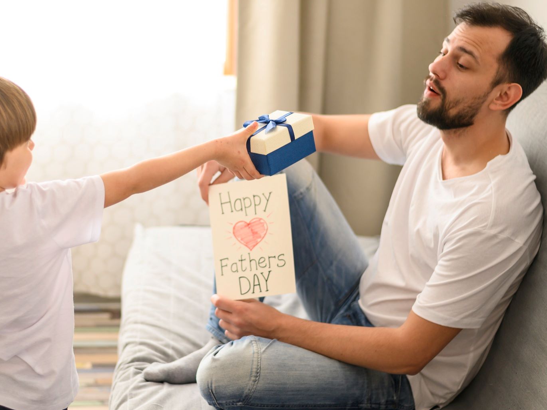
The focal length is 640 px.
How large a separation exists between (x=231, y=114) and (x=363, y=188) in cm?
56

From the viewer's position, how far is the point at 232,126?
7.85 feet

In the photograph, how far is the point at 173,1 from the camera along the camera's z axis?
2240 millimetres

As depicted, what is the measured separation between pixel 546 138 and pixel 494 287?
0.38 metres

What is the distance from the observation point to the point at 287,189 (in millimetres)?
1412

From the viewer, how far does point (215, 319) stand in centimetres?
149

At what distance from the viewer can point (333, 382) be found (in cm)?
127

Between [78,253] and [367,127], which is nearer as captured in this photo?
[367,127]

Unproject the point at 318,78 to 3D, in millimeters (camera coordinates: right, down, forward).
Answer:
(154, -433, 2199)

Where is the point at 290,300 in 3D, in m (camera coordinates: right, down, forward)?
(0.05, 0.26, 1.75)

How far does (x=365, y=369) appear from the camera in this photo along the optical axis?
4.32 feet

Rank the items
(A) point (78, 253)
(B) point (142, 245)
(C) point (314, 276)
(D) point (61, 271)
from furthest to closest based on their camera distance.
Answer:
1. (A) point (78, 253)
2. (B) point (142, 245)
3. (C) point (314, 276)
4. (D) point (61, 271)

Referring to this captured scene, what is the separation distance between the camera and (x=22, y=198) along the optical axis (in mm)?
1015

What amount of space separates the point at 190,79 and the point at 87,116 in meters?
0.40

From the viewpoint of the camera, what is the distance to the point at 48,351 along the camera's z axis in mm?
1093

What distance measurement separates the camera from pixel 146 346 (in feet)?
4.98

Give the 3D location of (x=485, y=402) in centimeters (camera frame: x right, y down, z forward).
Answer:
(42, 40, 133)

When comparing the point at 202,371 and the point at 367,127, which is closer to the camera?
the point at 202,371

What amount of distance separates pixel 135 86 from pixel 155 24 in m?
0.23

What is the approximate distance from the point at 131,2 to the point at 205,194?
1.08 meters

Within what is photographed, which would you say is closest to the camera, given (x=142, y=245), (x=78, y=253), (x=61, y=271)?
(x=61, y=271)

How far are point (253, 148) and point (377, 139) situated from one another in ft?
1.47

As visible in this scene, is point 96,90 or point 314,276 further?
point 96,90
